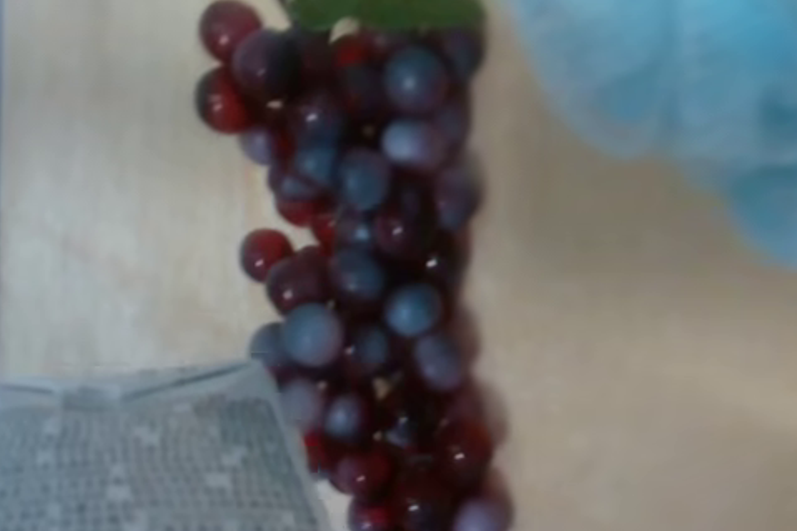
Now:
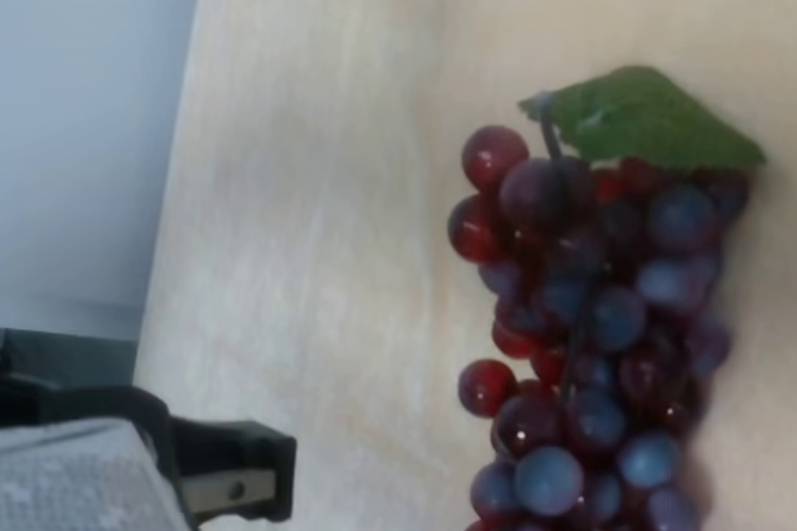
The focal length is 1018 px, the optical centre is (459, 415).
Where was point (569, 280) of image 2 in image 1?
[317, 145]
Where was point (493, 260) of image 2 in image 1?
[243, 130]
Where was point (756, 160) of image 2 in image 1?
[477, 16]
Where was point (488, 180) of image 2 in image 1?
[224, 51]
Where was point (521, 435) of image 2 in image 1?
[288, 295]
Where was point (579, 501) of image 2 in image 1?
[348, 352]
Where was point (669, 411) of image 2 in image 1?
[430, 264]
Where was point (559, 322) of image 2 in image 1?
[317, 188]
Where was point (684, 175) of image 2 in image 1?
[417, 36]
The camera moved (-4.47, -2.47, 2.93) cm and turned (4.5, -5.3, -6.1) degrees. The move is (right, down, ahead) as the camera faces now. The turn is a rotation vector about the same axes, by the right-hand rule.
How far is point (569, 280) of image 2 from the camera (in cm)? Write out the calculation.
Match in image 1: (317, 145)
Lens distortion: small
Corrected for the turn = (317, 145) rotated by (-4.5, 5.3, 6.1) degrees = (438, 222)
Parallax in x = 438 - 569 = -131 px
Pixels from centre = 438 - 459 = -21 px
Depth = (focal length * move right - pixels from centre * move ahead) / parallax = (1018 * (-4.47) - (-21) * 2.93) / (-131) = (-4550.46 - (-61.53)) / (-131) = -4488.93 / (-131) = 34.3 cm
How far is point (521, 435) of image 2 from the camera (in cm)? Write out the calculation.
Match in image 1: (288, 295)
Lens distortion: small
Corrected for the turn = (288, 295) rotated by (-4.5, 5.3, 6.1) degrees = (394, 364)
Parallax in x = 394 - 521 = -127 px
Pixels from centre = 394 - 459 = -65 px
Depth = (focal length * move right - pixels from centre * move ahead) / parallax = (1018 * (-4.47) - (-65) * 2.93) / (-127) = (-4550.46 - (-190.45)) / (-127) = -4360.01 / (-127) = 34.3 cm
